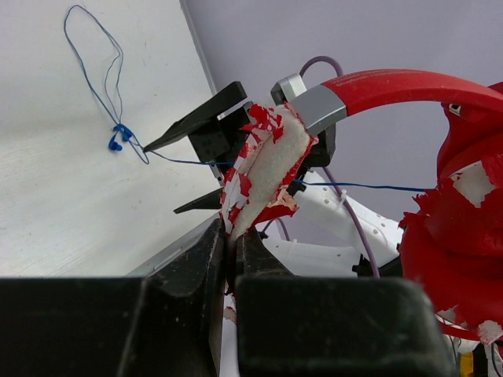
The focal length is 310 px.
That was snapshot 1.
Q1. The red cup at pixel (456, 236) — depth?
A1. about 14.7 centimeters

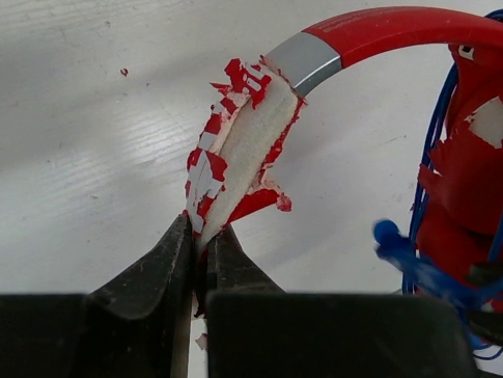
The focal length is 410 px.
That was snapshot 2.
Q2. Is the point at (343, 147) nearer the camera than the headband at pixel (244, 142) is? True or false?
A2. false

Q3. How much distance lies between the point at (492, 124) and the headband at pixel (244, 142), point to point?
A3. about 8.6 centimeters

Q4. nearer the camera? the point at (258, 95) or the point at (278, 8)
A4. the point at (258, 95)

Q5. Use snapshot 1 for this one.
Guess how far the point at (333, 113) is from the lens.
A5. about 9.9 centimeters

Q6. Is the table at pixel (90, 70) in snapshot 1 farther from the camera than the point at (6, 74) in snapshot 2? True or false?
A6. true

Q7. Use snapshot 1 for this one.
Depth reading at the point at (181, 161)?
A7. about 68.1 centimeters

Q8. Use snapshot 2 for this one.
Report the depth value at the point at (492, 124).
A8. about 13.8 centimeters

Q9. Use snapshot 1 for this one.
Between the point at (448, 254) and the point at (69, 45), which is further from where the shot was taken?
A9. the point at (69, 45)

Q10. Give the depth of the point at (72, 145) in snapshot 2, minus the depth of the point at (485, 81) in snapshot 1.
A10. -35.3 centimeters

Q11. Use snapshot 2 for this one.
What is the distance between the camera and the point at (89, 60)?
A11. about 21.3 centimeters

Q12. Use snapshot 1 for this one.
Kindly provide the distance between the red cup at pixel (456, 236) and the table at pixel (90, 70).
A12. about 59.8 centimeters

